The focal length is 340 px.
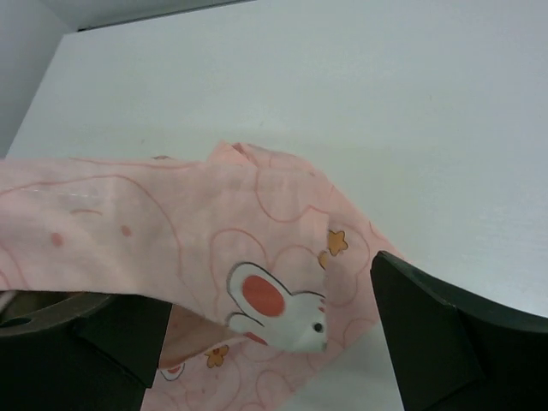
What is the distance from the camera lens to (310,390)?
0.854 feet

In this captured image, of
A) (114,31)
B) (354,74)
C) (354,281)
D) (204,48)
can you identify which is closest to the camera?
(354,281)

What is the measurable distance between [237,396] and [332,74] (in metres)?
0.317

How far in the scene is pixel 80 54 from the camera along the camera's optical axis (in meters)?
0.607

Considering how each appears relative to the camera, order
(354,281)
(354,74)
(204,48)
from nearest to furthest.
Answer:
(354,281) < (354,74) < (204,48)

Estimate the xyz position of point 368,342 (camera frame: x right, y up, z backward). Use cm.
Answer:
(6.9, -10.2, -25.4)

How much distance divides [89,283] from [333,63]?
33.1 centimetres

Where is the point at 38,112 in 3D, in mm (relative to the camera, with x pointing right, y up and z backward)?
(-433, 172, -602)

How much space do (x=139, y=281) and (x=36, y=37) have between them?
0.804 meters

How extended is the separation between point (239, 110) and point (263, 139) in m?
0.056

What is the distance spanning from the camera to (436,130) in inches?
11.19

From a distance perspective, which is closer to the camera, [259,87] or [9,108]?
[259,87]

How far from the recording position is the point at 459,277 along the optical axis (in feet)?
0.795

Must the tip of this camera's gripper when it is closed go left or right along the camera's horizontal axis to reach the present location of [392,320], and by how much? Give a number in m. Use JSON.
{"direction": "right", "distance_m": 0.044}

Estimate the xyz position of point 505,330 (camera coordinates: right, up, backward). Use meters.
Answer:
(0.043, -0.023, -0.063)

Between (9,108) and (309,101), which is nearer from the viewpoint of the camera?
(309,101)

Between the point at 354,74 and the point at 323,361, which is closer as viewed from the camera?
the point at 323,361

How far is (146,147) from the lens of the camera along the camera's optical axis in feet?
1.441

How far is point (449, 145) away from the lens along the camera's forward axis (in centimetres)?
27.5

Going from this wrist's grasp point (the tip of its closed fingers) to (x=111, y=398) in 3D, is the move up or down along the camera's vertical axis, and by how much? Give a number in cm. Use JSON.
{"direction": "down", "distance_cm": 2.8}

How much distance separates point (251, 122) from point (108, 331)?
314mm

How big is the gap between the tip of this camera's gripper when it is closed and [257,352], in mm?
163

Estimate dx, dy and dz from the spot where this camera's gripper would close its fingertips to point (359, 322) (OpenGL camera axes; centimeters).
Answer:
(6.4, -6.4, -10.7)

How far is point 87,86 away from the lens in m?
0.558

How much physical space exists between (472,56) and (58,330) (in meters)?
0.348

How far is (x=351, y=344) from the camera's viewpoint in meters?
0.258

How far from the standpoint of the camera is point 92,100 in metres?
0.536
